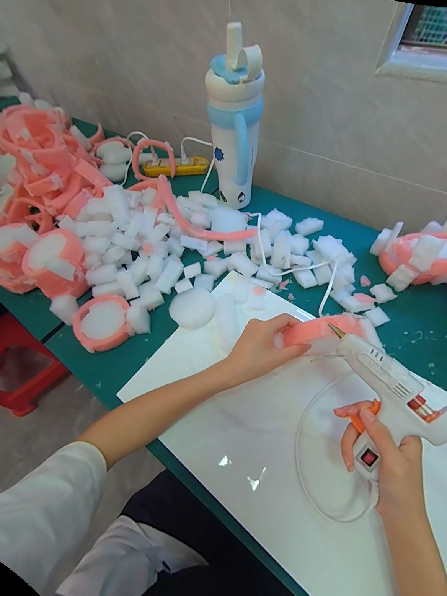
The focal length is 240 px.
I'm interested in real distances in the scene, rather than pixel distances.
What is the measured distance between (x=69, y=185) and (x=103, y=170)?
0.164 metres

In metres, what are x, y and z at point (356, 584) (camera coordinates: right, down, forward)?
(0.141, 0.305, 0.261)

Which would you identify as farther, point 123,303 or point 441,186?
point 441,186

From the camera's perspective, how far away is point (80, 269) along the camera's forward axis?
0.440 m

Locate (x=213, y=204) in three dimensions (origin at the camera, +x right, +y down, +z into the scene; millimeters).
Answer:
(-24, -217, 560)

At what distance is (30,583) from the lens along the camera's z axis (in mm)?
191

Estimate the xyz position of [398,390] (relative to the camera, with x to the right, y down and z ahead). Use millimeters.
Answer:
(170, 89, 237)

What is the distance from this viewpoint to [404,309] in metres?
0.430

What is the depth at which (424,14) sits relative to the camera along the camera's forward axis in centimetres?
47.2

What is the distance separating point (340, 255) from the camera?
46.1 centimetres

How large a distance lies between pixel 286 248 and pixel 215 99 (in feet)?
0.935

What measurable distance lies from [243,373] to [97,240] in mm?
363

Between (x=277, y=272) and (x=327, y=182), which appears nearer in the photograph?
(x=277, y=272)

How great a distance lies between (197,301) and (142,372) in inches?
5.79

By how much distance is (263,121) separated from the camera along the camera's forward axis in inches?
25.58

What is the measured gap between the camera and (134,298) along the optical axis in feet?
1.470

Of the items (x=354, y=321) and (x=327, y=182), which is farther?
(x=327, y=182)

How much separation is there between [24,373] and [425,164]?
1780 millimetres

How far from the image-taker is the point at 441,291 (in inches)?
17.46

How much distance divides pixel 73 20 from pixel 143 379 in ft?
3.969

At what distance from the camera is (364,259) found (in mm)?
491

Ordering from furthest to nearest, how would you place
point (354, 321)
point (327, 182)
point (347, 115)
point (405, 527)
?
point (327, 182) > point (347, 115) > point (354, 321) > point (405, 527)

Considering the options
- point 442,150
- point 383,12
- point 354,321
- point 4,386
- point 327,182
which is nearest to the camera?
point 354,321
